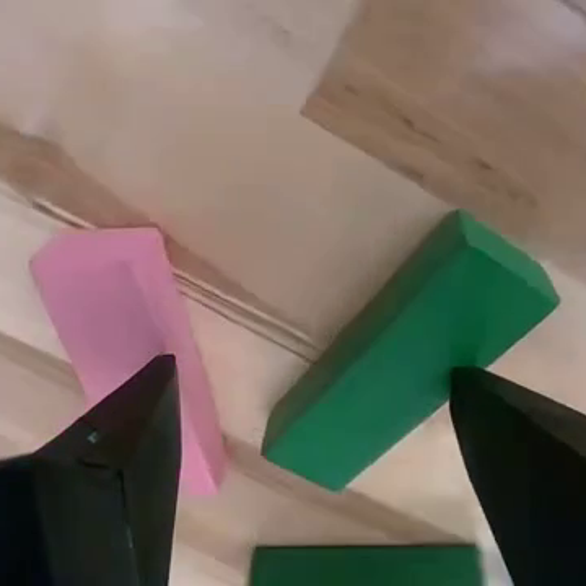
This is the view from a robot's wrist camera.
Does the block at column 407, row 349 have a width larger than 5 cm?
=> no
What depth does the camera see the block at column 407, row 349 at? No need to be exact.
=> around 10 cm
